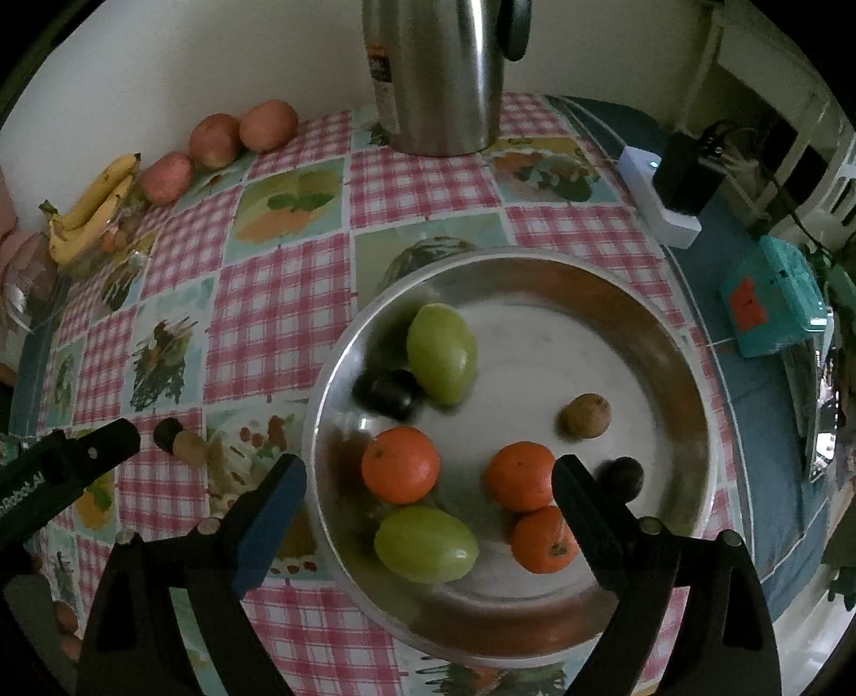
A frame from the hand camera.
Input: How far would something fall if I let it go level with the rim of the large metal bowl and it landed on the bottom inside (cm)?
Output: ~3.1 cm
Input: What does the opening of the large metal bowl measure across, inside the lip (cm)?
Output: ~21.6 cm
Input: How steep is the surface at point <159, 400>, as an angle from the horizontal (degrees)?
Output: ~0 degrees
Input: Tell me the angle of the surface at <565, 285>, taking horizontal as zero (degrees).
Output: ~56 degrees
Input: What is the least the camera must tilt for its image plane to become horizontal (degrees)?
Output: ~23 degrees
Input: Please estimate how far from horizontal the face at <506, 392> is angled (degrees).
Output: ~1 degree
